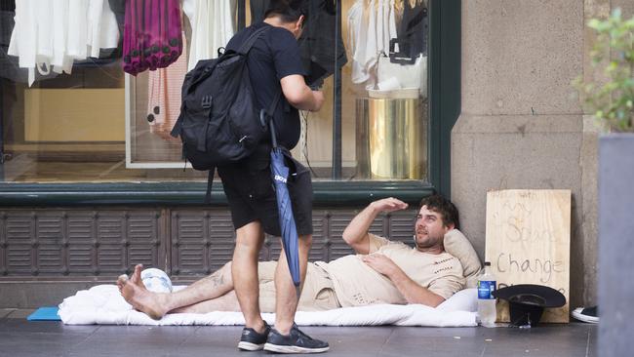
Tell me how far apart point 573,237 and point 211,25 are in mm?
3168

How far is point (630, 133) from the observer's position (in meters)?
8.07

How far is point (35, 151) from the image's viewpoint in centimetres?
1728

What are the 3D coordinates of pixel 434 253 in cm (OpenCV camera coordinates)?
(73, 47, 1569)

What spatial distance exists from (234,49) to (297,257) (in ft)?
3.69

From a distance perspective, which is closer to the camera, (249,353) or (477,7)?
(249,353)

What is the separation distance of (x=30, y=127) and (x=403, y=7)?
270 centimetres

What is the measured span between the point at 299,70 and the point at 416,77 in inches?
182

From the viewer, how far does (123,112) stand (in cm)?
1733

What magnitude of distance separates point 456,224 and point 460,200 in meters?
0.23

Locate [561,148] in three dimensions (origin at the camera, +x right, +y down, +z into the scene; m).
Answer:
(1.53, -0.19, 15.75)

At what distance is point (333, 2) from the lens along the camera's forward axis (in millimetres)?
17109

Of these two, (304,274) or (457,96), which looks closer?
(304,274)

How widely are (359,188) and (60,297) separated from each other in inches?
83.7

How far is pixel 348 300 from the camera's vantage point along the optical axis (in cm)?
1522

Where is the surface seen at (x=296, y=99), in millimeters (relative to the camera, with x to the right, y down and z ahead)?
(-103, -387, 12367)

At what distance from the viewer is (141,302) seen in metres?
14.9

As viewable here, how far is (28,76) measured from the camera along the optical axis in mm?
17312

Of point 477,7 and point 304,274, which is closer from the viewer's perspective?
point 304,274

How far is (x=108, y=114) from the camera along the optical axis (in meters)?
17.3

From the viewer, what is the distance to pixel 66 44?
17250mm
